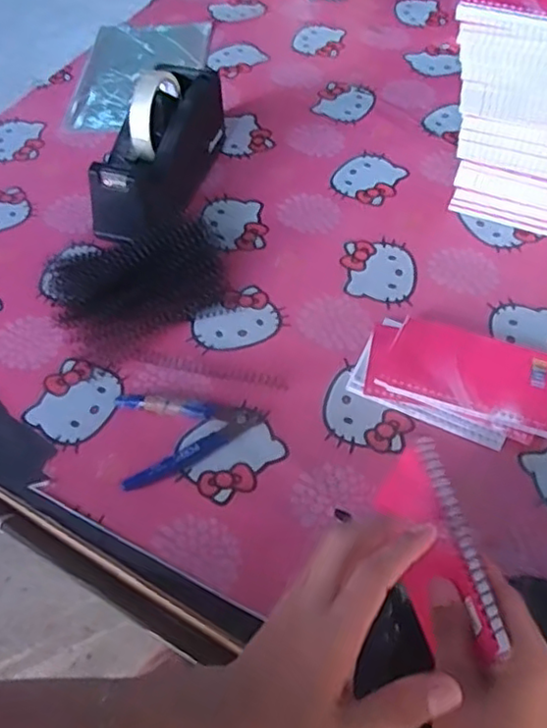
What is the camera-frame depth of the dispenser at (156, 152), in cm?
67.7
